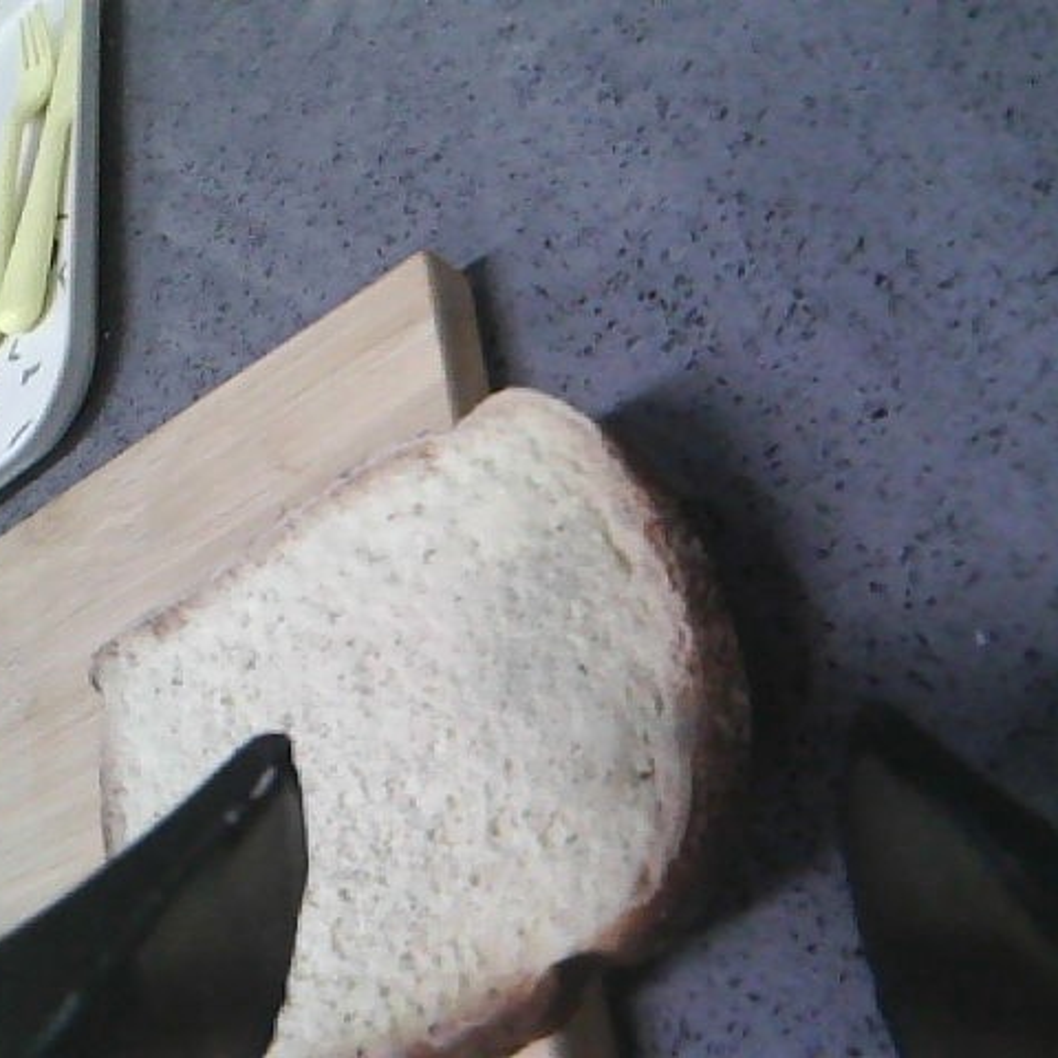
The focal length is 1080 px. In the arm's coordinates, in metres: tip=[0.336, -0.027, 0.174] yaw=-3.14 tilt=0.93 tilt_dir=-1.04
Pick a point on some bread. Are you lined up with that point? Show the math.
Bread: pixel (459, 686)
Where the gripper would land if lowered straight down: (844, 852)
Offset right in the image ≈ -0.051 m
Offset up in the image ≈ 0.027 m
Image right, in the arm's axes = (cos(yaw), sin(yaw)) = (cos(-3.14), sin(-3.14)) = (-1.000, -0.002)
Image up, in the arm's axes = (-sin(yaw), cos(yaw)) = (0.002, -1.000)
Move = offset right · image right + offset up · image up = -0.051 · (-1.000, -0.002) + 0.027 · (0.002, -1.000) = (0.051, -0.027) m
Target = tip + move = (0.336, -0.027) + (0.051, -0.027) = (0.387, -0.054) m
Length of the move = √(0.051² + (-0.027)²) = 0.058 m
Lined up (within 0.02 m)? 0.058 ≥ 0.02, so no
